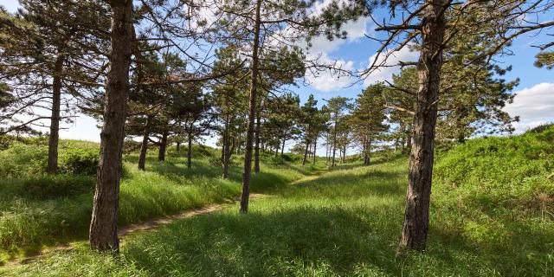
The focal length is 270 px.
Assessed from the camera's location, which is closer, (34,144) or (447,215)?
(447,215)

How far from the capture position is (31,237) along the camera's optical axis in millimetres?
6613

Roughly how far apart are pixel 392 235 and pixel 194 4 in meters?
6.19

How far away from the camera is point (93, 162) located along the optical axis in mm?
12625

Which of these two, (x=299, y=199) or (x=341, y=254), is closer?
(x=341, y=254)

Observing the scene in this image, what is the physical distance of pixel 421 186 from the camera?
4.68 meters

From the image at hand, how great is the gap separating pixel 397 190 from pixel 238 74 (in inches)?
319

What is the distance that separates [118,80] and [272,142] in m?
30.2

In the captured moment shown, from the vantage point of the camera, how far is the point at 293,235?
19.3 feet

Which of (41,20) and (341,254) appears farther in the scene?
(41,20)

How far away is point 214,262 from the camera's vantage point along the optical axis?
14.7ft

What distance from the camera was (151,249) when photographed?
204 inches

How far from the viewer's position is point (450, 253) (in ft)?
16.0

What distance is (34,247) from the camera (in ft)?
21.5

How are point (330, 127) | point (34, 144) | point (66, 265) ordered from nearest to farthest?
point (66, 265)
point (34, 144)
point (330, 127)

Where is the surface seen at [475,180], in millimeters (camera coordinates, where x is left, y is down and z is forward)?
(-7270, 1536, 9859)

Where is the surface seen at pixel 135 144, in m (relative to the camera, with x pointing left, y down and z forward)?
(10.59, 0.42, 20.16)

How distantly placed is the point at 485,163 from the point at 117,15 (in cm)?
1304

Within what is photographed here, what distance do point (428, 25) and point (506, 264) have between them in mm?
4181

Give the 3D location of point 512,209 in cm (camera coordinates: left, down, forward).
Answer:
(-611, 186, 701)

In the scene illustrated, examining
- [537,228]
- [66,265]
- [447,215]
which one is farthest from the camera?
[447,215]

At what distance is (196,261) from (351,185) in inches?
420

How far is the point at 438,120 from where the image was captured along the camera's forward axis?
15.8m
